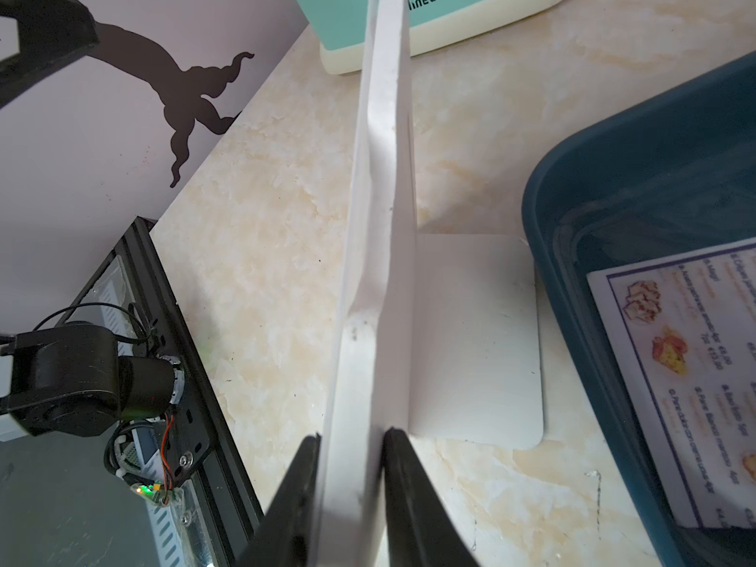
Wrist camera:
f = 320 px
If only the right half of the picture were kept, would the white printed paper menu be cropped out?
no
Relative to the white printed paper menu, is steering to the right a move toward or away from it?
toward
